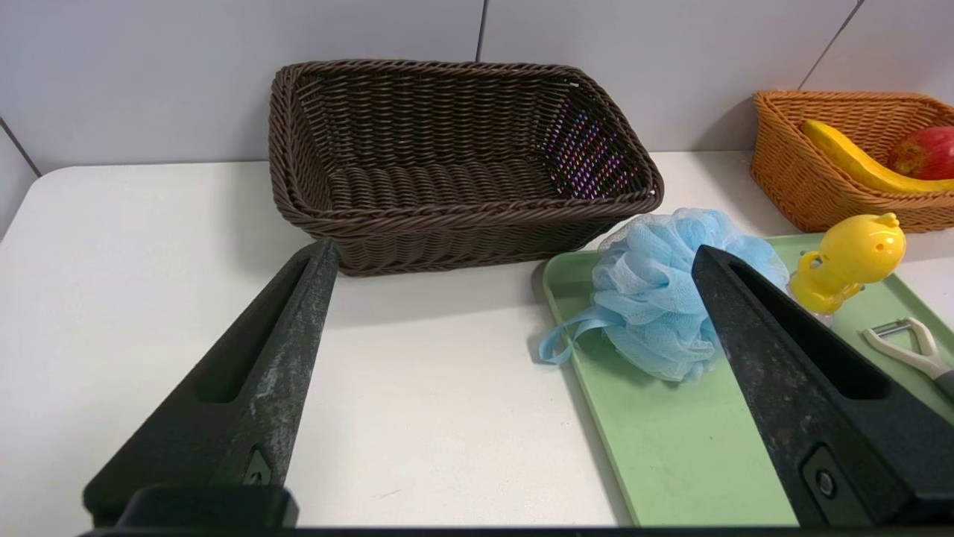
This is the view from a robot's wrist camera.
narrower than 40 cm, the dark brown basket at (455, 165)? Yes
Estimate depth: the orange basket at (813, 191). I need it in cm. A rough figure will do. Looks like 49 cm.
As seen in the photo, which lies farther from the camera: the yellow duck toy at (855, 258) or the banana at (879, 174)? It would be the banana.
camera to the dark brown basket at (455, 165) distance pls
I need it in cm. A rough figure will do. I'd say 50 cm.
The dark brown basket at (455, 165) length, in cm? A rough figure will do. Probably 29 cm.
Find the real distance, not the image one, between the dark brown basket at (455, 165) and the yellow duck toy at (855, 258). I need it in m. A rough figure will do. My estimate is 0.35 m.
